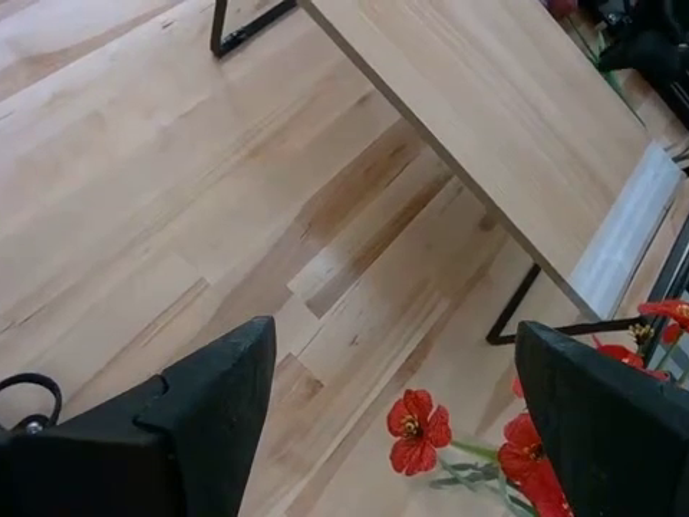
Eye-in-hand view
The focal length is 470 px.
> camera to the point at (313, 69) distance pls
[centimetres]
Depth: 48.4 centimetres.
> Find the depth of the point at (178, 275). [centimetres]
I'd say 39.2 centimetres.
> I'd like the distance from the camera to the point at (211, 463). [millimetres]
It's roughly 75 millimetres from the lens.
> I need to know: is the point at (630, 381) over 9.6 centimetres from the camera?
nope
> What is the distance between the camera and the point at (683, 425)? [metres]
It's about 0.062 metres away.
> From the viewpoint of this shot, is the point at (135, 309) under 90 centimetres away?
yep
